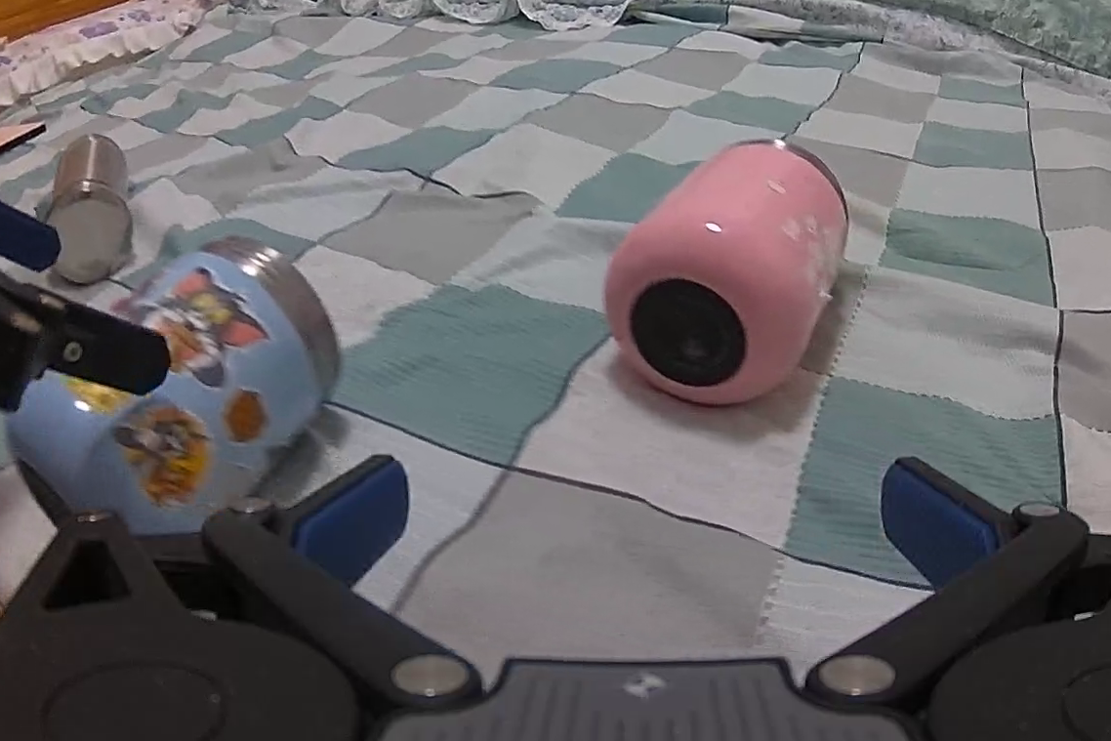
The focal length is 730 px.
Prompt: Relative to the pink cup at pixel (719, 284), which way is the blue cup at pixel (252, 337) in the photo: right or left?
Response: Left.

Prompt: Quick check: is the pink cup at pixel (719, 284) less than 10 cm wide? Reply YES or NO.
Response: YES.

